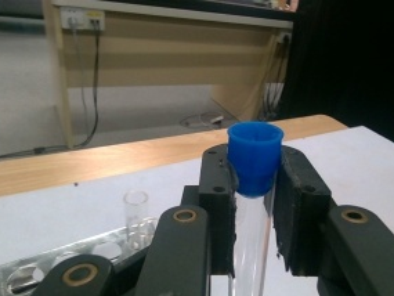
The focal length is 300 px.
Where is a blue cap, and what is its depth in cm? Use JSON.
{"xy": [255, 158], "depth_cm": 9.5}
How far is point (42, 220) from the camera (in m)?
0.30
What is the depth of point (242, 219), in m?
0.10
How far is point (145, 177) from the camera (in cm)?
39.0
